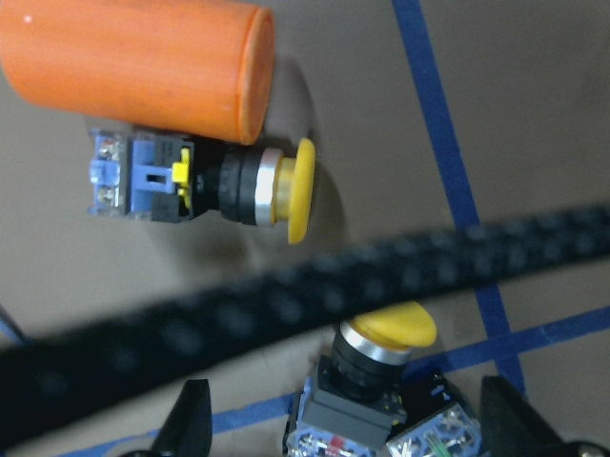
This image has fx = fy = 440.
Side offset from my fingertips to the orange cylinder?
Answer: 51 mm to the left or so.
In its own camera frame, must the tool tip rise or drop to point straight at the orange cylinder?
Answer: Go up to aim at the orange cylinder.
